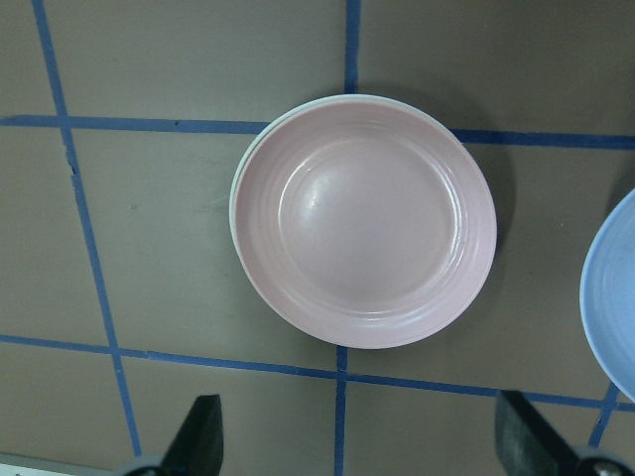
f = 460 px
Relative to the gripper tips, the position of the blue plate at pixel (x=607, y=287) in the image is higher.
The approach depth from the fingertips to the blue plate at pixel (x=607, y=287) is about 20.3 centimetres.
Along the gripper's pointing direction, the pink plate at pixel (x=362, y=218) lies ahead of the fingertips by 22.5 centimetres.
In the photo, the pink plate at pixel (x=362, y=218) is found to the right of the gripper.
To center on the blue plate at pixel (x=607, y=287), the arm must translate right.
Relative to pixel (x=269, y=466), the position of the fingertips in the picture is higher.
